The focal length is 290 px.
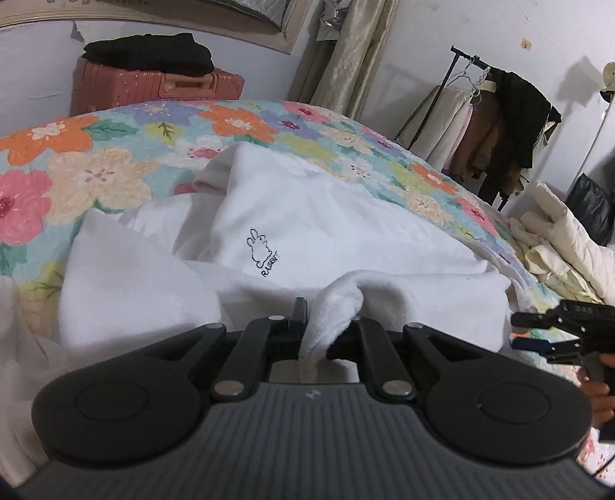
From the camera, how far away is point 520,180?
1014 mm

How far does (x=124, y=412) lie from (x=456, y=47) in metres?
1.749

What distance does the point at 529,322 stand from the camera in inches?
9.12

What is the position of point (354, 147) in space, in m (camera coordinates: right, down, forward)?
(0.103, -0.234, 0.681)

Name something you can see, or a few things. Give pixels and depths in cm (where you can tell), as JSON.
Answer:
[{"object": "quilted floral bedspread", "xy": [96, 154], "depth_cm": 28.1}, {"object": "white fleece sweatshirt", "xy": [307, 238]}, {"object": "black garment rack", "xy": [452, 65]}, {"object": "ribbed pink suitcase", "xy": [153, 90], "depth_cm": 48.1}]

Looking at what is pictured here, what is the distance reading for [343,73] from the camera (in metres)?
1.161

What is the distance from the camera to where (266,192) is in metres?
0.224

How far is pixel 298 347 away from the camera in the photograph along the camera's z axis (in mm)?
98

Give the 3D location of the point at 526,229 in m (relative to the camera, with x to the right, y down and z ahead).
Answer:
(0.642, -0.038, 0.689)

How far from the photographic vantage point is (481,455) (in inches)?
1.40

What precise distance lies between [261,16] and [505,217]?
1.152 meters

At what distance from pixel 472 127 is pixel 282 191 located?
116.0cm

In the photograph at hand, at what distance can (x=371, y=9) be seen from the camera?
99.2cm

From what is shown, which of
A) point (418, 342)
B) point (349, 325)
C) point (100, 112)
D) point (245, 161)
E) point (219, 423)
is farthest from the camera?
point (100, 112)

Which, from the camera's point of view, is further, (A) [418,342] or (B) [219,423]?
(A) [418,342]

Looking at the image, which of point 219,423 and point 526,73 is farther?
point 526,73

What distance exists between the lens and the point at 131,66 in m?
0.406

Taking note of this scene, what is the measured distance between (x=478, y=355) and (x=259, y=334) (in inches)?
2.72
